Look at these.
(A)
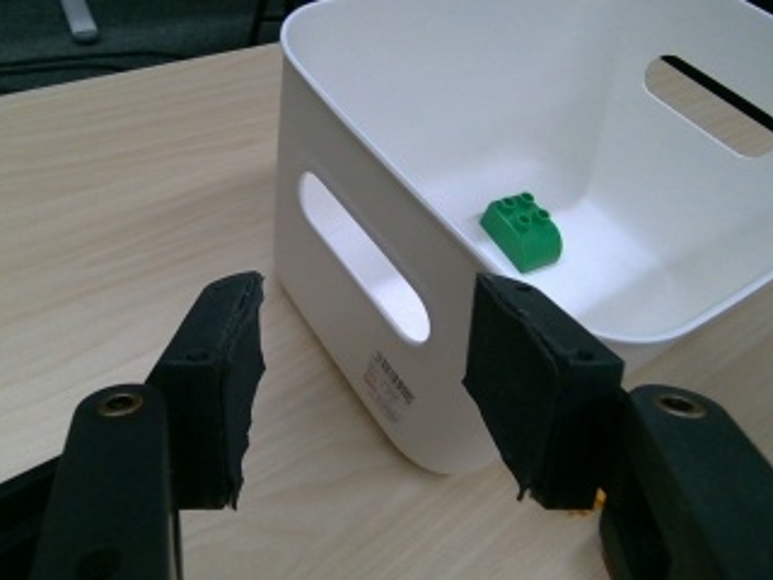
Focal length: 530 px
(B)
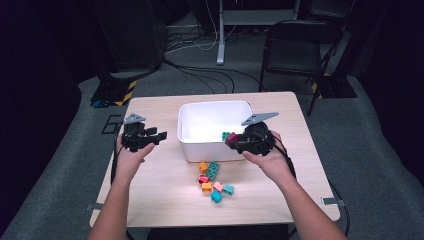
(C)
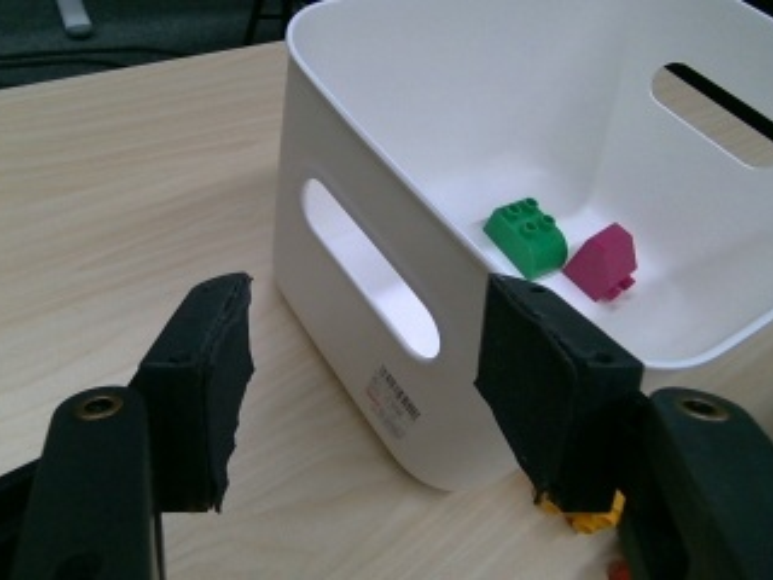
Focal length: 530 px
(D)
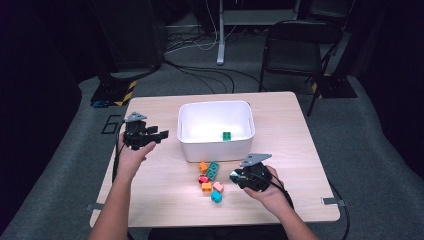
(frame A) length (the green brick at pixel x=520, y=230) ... 5.5 cm
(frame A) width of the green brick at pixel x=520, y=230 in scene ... 3.6 cm
